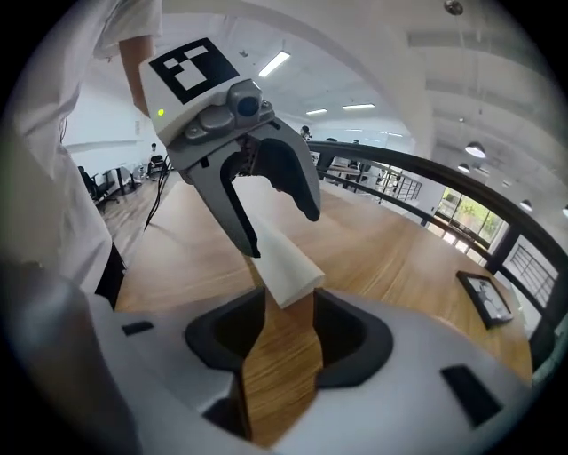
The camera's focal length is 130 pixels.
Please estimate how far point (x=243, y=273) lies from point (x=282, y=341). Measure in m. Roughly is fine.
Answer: Close to 0.09m.
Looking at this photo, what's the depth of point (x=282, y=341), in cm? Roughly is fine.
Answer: I'd say 9cm.
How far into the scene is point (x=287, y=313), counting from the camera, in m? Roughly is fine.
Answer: 0.12m from the camera.
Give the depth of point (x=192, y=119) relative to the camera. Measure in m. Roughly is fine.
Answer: The depth is 0.09m.
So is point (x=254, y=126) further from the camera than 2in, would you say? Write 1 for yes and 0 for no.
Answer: 1
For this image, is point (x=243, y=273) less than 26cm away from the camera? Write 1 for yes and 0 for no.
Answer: 1
